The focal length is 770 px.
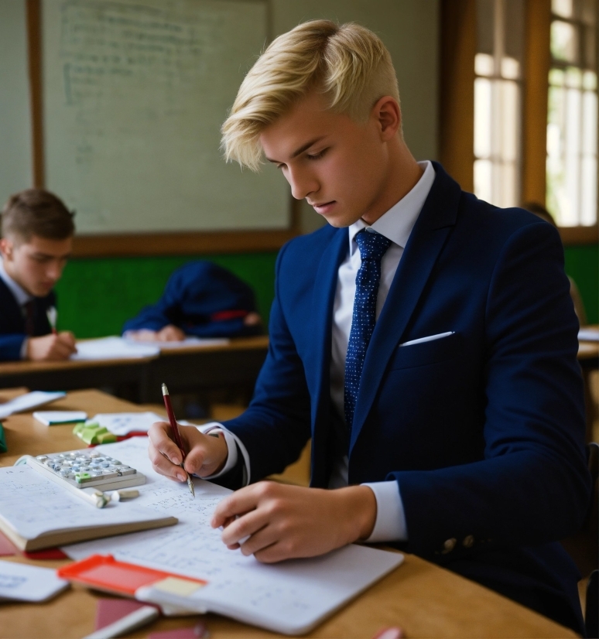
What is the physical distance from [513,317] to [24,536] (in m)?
0.73

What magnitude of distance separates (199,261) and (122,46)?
1233mm

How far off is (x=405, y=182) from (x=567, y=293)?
337 mm

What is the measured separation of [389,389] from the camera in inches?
47.7

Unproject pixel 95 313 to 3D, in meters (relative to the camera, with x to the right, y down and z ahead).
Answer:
(-1.14, -0.03, 4.29)

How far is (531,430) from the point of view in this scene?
103 centimetres

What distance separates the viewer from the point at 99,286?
4281mm

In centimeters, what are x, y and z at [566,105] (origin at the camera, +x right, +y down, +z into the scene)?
(208, -166, 597)

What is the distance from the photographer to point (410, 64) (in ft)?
16.7

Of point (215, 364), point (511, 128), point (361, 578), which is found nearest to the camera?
point (361, 578)

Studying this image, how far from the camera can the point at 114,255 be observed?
4.28 m

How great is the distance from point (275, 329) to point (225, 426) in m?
0.26

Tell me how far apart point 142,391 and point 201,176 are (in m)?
1.88

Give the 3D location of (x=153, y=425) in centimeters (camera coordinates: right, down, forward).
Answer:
(-23, 17, 121)

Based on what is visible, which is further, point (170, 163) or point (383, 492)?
point (170, 163)

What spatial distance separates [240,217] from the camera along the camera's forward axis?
4.65 metres

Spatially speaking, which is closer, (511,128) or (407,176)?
(407,176)

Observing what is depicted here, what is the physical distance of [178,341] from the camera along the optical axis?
3.41m

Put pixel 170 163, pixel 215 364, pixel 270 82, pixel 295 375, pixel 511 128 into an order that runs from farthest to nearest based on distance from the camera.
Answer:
pixel 511 128 → pixel 170 163 → pixel 215 364 → pixel 295 375 → pixel 270 82

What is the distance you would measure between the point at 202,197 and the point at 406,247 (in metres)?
3.40

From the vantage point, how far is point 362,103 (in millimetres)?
1200

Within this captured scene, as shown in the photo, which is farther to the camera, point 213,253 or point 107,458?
point 213,253

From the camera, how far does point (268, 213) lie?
474cm
